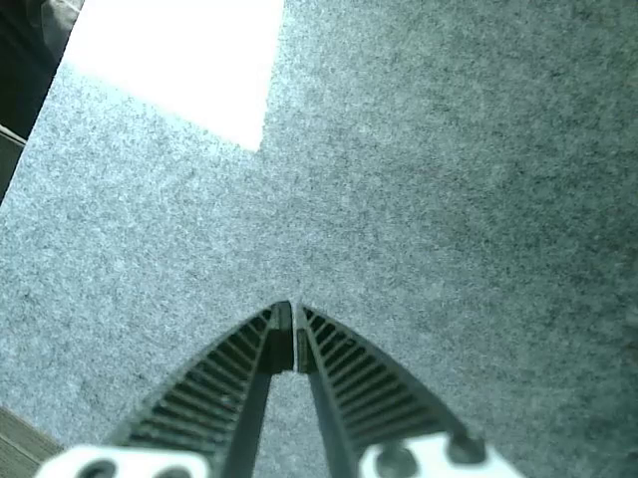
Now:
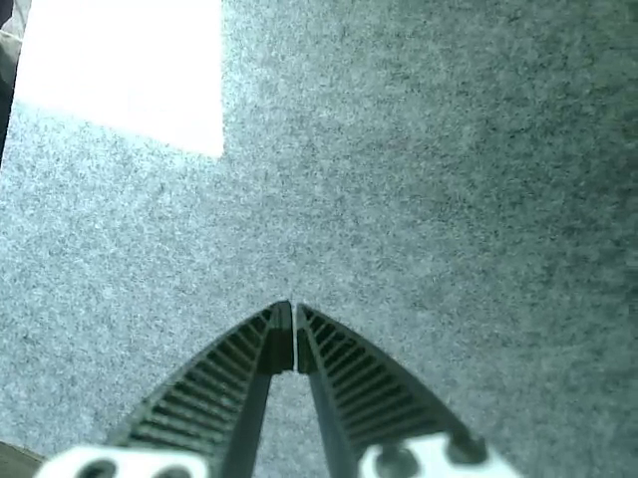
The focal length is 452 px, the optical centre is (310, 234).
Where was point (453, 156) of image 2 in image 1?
[479, 191]
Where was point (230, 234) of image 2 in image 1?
[252, 229]
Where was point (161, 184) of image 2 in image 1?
[193, 169]
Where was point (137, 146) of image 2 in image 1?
[175, 129]
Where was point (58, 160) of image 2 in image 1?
[94, 129]
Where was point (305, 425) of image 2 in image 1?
[292, 426]
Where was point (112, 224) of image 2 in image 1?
[136, 199]
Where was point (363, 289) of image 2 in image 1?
[372, 302]
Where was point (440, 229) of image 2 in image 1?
[455, 257]
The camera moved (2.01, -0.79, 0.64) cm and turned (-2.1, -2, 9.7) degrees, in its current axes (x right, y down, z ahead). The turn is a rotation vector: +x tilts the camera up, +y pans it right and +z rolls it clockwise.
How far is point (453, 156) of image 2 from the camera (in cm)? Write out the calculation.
In image 1: (479, 191)
Lens distortion: small
With the camera's turn undone = (479, 191) rotated by (2.1, 2, -9.7) degrees = (487, 144)
Disparity in x = 487 − 453 = 34 px
Pixels from centre = 487 − 310 = 177 px
Depth = (focal length × move right − pixels from centre × move ahead) ÷ disparity = (452 × 2.01 − 177 × 0.64) ÷ 34 = (908.52 − 113.28) ÷ 34 = 795.24 ÷ 34 = 23.4 cm
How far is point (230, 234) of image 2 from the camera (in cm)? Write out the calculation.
In image 1: (252, 229)
Lens distortion: small
With the camera's turn undone = (252, 229) rotated by (2.1, 2, -9.7) degrees = (266, 221)
Disparity in x = 266 − 230 = 36 px
Pixels from centre = 266 − 310 = -44 px
Depth = (focal length × move right − pixels from centre × move ahead) ÷ disparity = (452 × 2.01 − (-44) × 0.64) ÷ 36 = (908.52 − (-28.16)) ÷ 36 = 936.68 ÷ 36 = 26.0 cm
